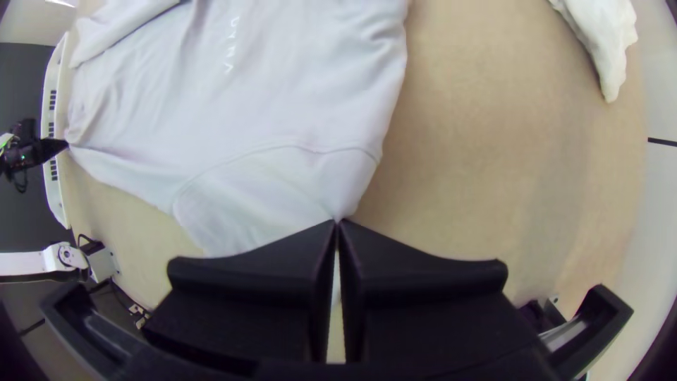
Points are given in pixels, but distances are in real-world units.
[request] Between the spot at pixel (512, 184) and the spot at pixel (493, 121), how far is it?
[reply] Estimated: 0.058 m.
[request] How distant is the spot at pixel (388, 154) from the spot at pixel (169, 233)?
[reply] About 0.261 m, straight-line.
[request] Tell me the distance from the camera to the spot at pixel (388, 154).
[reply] Roughly 0.184 m from the viewpoint.
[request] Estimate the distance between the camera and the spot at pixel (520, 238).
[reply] 0.176 m from the camera.
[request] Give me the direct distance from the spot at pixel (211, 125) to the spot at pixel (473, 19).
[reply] It comes to 0.253 m.
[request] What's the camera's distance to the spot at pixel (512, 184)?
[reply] About 0.172 m.
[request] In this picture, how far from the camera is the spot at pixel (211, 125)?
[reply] That's 0.201 m.
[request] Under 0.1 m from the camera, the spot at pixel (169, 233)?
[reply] No.
